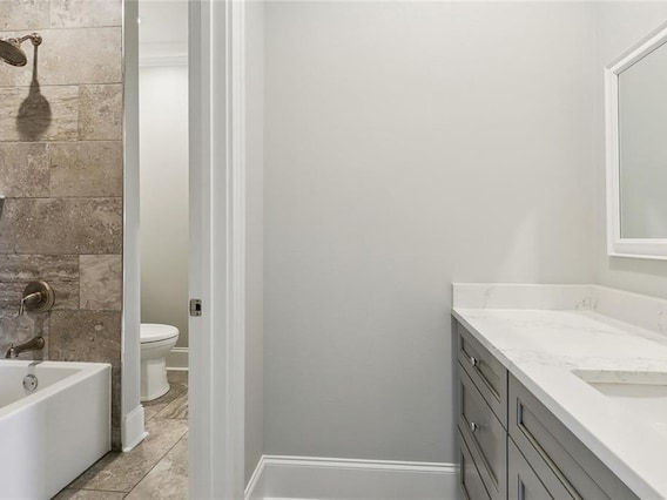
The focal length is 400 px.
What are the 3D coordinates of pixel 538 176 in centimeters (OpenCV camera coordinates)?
(87, -31, 170)

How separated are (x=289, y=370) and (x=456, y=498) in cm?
88

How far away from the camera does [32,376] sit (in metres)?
2.04

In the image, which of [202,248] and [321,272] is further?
[321,272]

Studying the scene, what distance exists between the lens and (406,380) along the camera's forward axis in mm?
1731

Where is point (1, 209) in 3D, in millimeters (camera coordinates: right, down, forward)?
(-1740, -212, 2122)

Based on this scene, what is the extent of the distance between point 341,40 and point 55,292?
1898mm

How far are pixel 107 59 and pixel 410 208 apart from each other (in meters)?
1.70

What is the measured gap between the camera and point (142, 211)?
10.8ft

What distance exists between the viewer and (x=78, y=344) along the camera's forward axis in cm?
209

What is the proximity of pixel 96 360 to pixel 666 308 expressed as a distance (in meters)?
2.44

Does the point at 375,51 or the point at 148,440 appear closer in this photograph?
the point at 375,51

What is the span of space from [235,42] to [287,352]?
123 centimetres

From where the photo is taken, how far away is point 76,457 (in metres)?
1.83

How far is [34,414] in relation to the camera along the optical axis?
1.63m

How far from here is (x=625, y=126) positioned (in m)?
1.48

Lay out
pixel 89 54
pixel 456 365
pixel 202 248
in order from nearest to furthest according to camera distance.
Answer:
1. pixel 202 248
2. pixel 456 365
3. pixel 89 54

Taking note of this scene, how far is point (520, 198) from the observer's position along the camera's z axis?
170cm

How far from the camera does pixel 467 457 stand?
4.83ft

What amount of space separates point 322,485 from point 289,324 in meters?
0.70

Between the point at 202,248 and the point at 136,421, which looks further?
the point at 136,421

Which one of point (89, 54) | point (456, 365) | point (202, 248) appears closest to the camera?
point (202, 248)

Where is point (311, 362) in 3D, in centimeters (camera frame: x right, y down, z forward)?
(-10, 49, 176)
